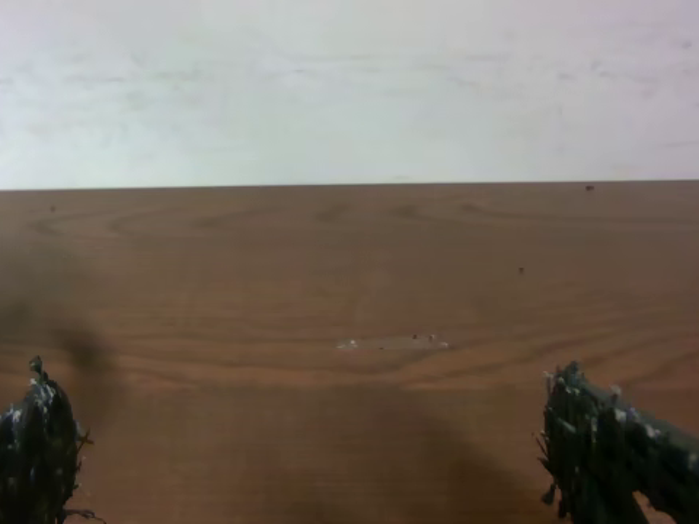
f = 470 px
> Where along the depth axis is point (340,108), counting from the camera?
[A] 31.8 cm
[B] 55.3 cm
B
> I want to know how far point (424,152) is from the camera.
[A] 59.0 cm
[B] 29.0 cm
A
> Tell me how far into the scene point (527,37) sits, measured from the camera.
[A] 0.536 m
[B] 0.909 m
A
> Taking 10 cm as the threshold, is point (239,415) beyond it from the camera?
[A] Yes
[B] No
A
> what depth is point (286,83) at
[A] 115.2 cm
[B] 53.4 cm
B
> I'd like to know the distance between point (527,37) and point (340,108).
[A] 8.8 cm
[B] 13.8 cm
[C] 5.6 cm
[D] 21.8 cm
D
